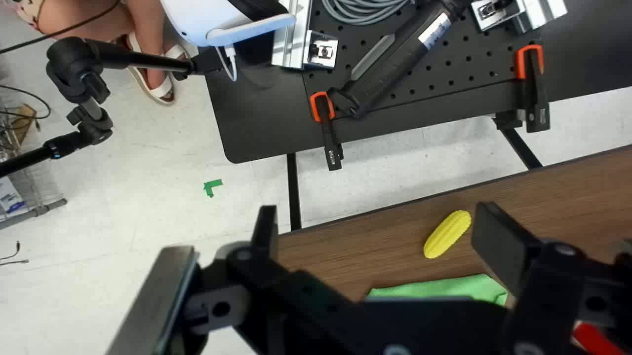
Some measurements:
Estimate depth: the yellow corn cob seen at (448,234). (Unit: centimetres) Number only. 58.7
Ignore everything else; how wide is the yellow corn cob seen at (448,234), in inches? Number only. 1.6
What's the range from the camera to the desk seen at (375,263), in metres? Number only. 0.617
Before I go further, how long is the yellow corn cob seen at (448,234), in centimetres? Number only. 10.2
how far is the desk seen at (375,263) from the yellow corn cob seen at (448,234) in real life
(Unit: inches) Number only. 5.1
